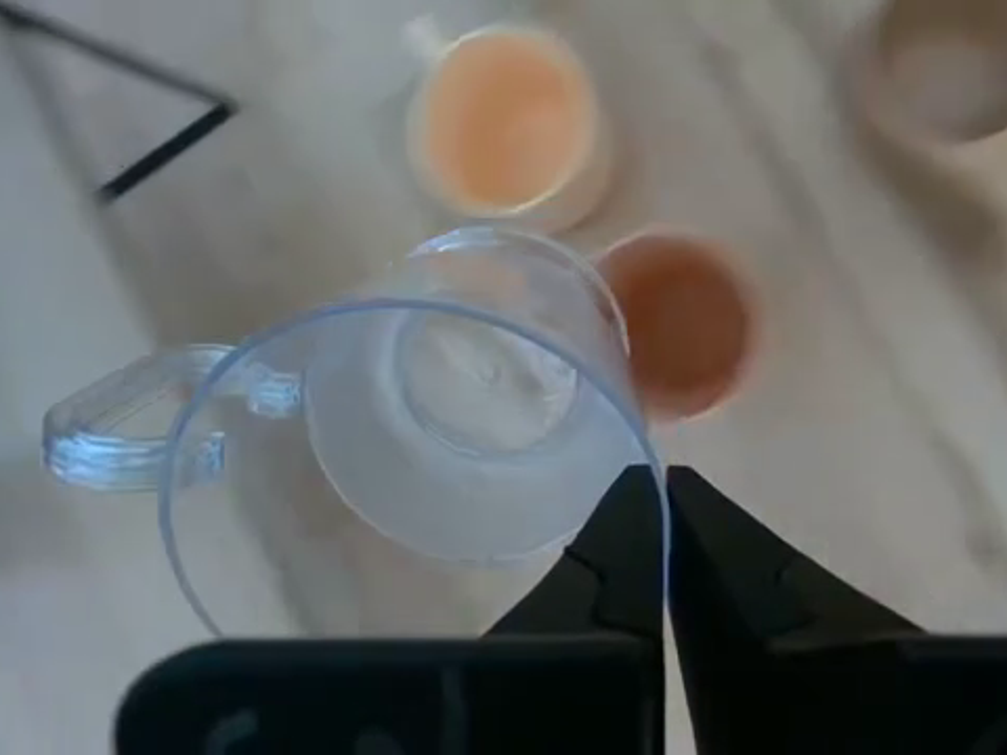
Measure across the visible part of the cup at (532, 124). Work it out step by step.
Physical span ≈ 9.3 cm
Opposite edges: (410, 124), (605, 124)
Apparent span = 605 - 410 = 195 px
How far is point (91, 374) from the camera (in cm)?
30.1
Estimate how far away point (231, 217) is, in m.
0.446
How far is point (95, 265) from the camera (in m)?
0.296
